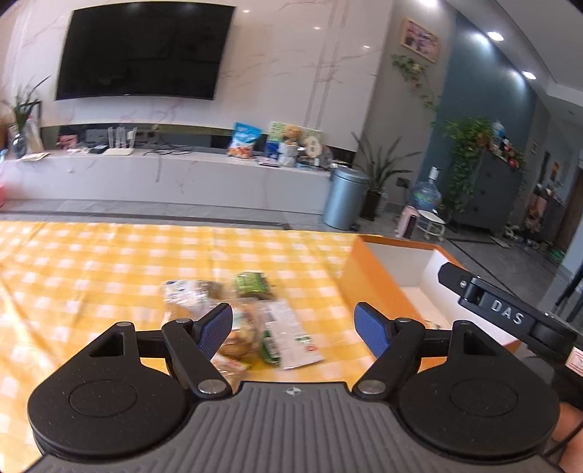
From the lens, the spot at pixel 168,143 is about 1.6 meters away.
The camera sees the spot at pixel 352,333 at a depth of 0.4 meters.
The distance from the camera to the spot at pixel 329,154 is 1.9 meters.
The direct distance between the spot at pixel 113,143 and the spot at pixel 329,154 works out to 1.6 meters.
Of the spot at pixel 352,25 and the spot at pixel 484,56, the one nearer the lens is the spot at pixel 352,25.
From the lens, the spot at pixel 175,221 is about 1.4 meters away.
